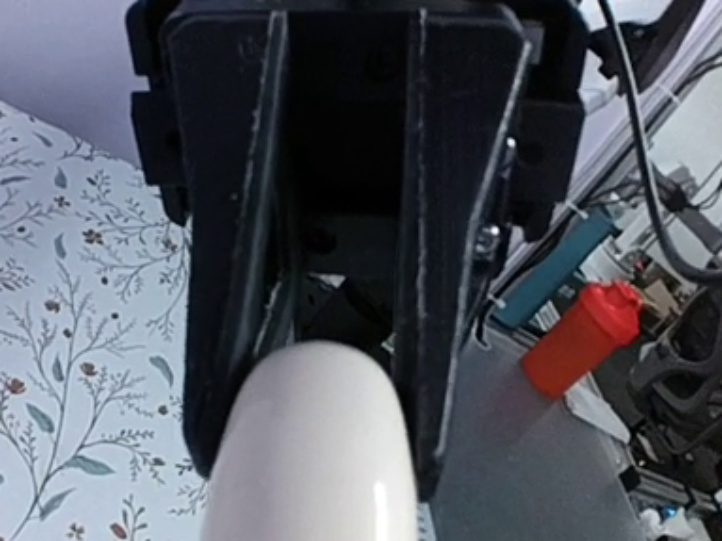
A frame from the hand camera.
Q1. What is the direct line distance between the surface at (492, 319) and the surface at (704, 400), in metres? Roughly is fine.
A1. approximately 1.95 metres

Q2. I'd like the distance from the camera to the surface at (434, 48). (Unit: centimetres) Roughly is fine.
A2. approximately 10 centimetres

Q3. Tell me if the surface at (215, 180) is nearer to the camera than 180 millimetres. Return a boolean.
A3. true

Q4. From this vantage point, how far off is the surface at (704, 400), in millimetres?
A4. approximately 2323 millimetres

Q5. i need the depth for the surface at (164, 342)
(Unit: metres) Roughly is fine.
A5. approximately 0.46 metres

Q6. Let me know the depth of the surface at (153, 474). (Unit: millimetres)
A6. approximately 364 millimetres

